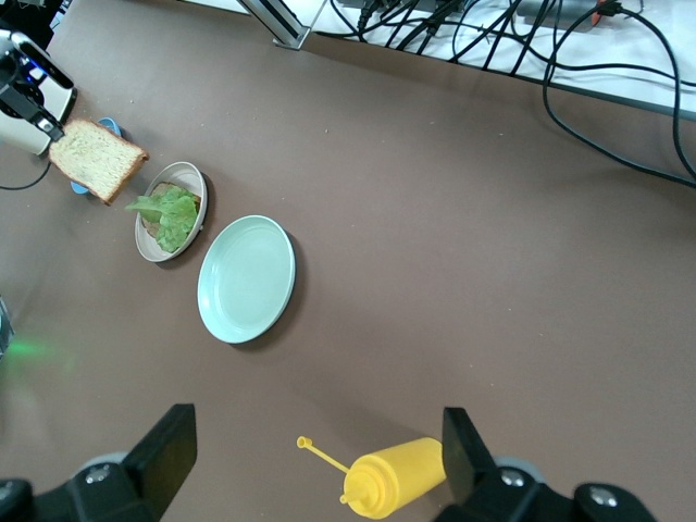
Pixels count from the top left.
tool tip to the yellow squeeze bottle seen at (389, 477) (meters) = 0.211
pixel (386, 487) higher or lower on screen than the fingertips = lower
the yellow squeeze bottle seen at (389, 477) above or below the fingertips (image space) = below
